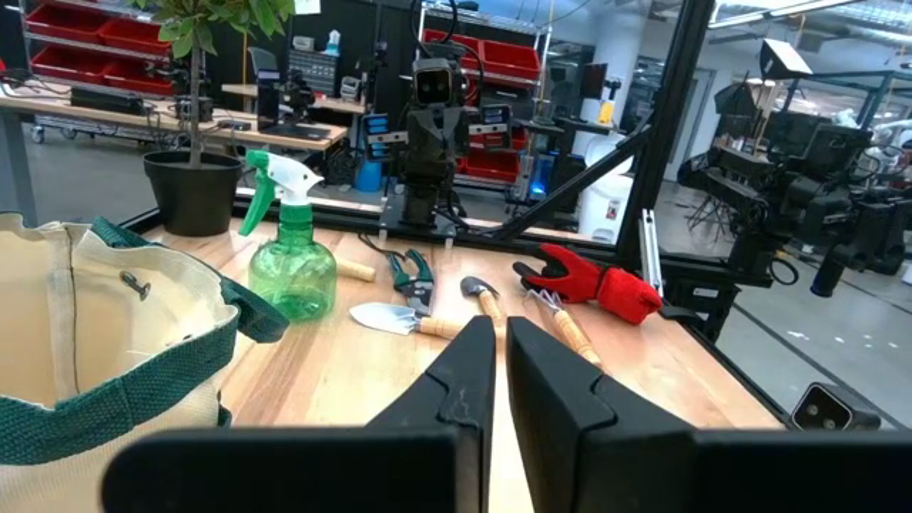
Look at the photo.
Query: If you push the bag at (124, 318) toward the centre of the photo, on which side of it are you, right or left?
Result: left
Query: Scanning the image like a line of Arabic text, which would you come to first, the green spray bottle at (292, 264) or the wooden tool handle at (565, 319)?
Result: the wooden tool handle
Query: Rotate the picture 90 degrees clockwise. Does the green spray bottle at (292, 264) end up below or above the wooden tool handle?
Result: above
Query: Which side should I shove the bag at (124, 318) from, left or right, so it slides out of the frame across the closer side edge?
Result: right
